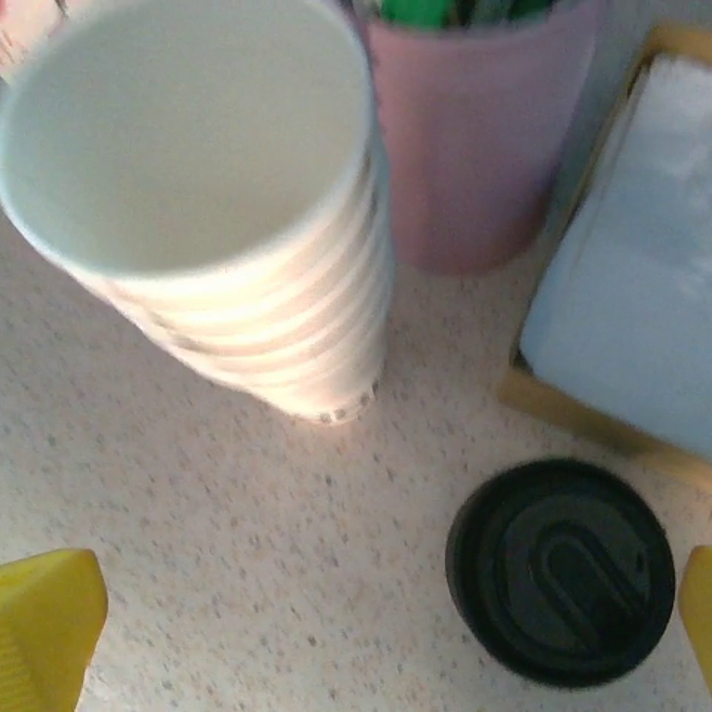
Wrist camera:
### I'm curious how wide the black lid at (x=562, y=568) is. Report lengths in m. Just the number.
0.086

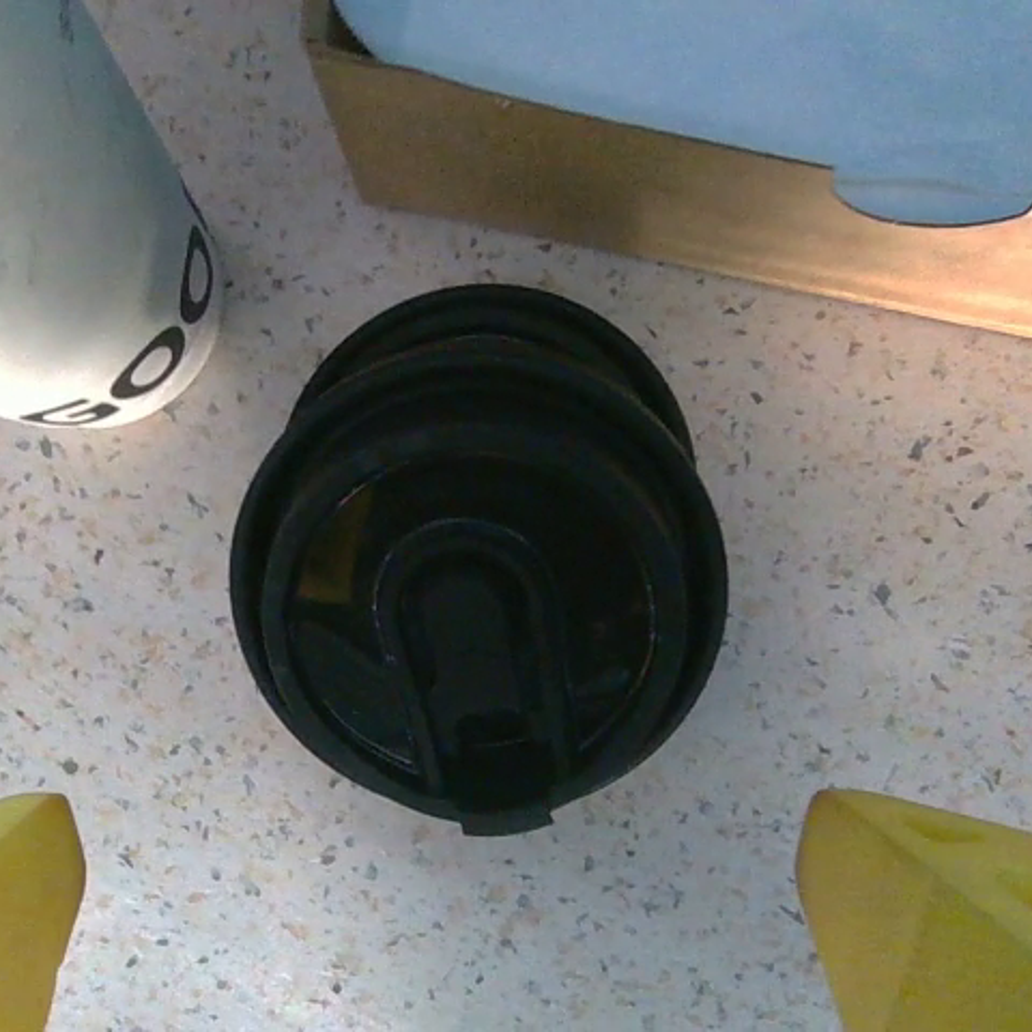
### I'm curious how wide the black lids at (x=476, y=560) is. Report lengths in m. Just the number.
0.085

